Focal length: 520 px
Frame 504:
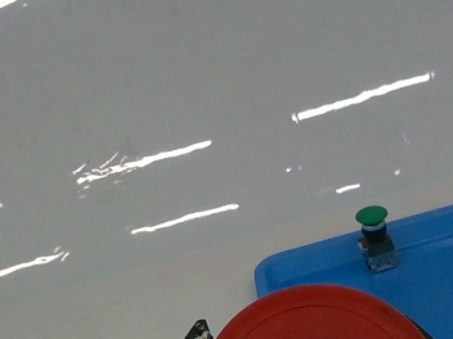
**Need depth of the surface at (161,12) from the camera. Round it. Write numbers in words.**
Thirty-three inches.

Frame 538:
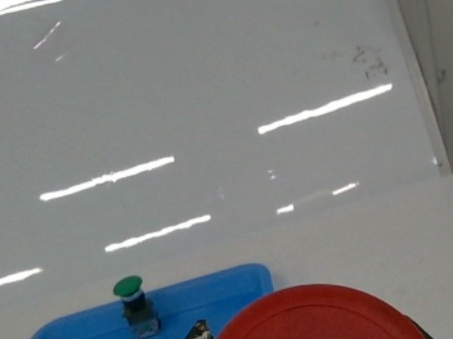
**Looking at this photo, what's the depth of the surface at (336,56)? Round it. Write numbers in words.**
Thirty-four inches.

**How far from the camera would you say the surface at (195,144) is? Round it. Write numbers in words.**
Thirty-four inches.

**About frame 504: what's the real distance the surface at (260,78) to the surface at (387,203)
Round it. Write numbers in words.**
Eleven inches.

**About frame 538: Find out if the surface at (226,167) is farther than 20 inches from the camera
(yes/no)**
Yes.

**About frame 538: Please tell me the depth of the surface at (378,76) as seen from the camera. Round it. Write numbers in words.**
Thirty-three inches.

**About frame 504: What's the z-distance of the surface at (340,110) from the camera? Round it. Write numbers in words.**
Thirty-two inches.

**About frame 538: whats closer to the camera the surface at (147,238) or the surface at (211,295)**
The surface at (211,295).

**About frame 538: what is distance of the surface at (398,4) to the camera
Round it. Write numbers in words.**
Thirty-three inches.

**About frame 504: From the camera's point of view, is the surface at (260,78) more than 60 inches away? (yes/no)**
No.

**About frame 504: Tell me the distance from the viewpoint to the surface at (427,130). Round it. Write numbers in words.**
Thirty-two inches.

